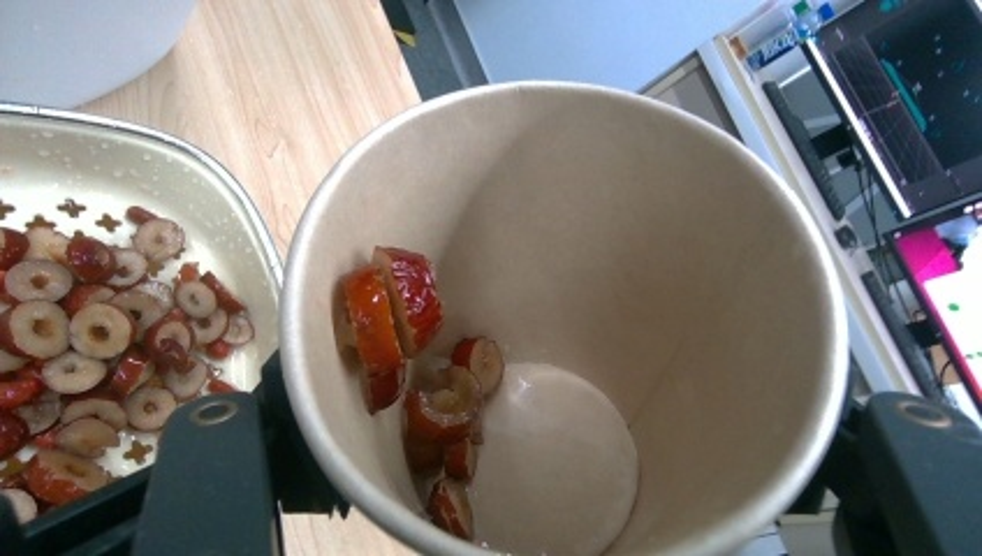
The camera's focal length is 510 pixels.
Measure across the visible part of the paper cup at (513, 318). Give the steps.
Real size ≈ 7.7 cm
Endpoints: (283, 318), (844, 318)
Size in pixels = 844 - 283 = 561 px
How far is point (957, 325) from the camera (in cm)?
138.5
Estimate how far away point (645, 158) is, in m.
0.099
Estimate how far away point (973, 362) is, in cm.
137.6
